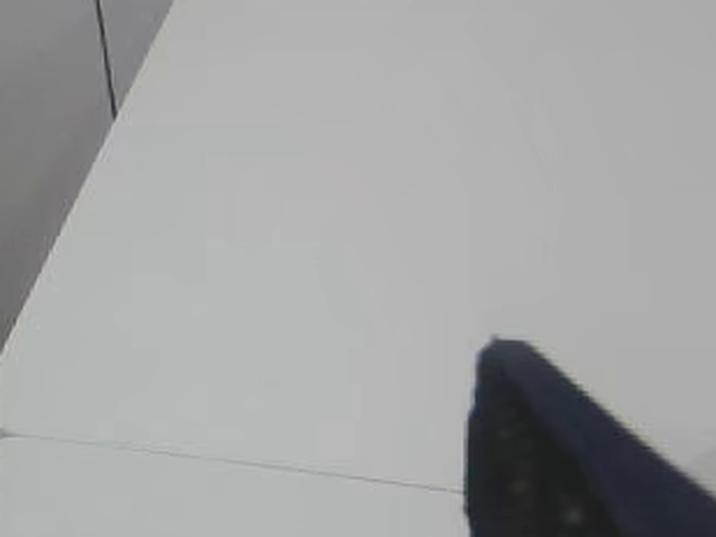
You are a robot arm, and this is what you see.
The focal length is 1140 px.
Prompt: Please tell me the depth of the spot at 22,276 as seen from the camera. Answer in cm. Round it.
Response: Estimated at 136 cm.

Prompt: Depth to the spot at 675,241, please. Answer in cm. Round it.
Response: Roughly 69 cm from the viewpoint.

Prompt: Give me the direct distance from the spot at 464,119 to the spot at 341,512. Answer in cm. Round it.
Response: Somewhere around 33 cm.

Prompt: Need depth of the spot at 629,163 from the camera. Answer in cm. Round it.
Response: Estimated at 75 cm.

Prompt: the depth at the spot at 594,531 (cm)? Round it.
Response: Close to 9 cm.

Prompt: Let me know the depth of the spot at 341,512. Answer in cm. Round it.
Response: 54 cm, roughly.

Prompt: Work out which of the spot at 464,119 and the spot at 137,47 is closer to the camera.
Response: It's the spot at 464,119.

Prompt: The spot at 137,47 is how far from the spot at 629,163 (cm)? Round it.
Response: approx 56 cm

